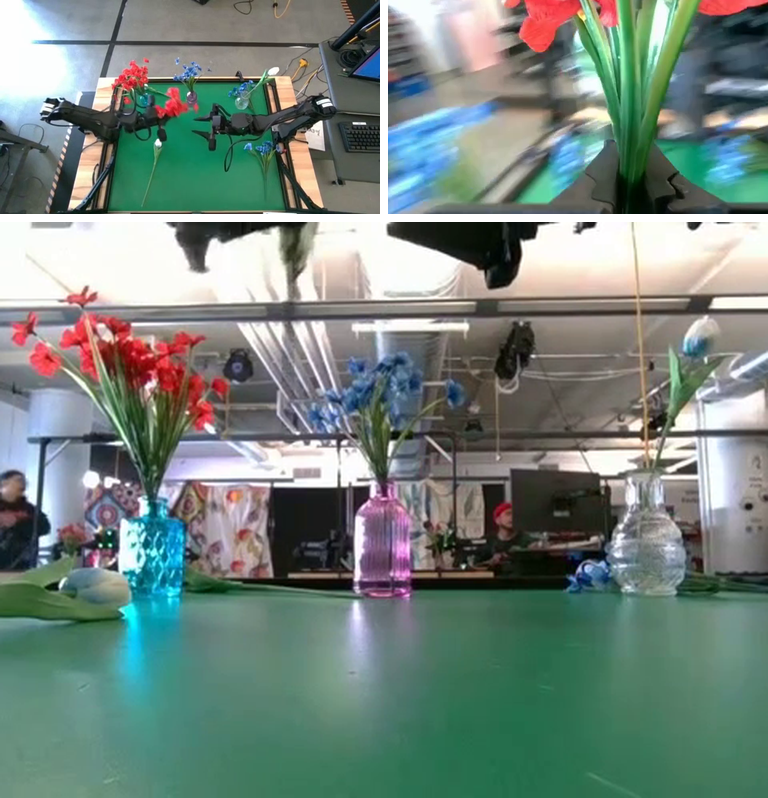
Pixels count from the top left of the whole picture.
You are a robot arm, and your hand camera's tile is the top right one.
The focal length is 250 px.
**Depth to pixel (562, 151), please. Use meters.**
0.627 m

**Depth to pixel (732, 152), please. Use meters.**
0.493 m

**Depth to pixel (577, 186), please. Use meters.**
0.066 m

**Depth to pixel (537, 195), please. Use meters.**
0.553 m

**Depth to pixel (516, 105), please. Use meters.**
3.545 m

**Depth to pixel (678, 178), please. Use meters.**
0.069 m

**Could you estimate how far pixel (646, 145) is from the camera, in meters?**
0.083 m

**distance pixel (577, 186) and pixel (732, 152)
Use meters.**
0.539 m

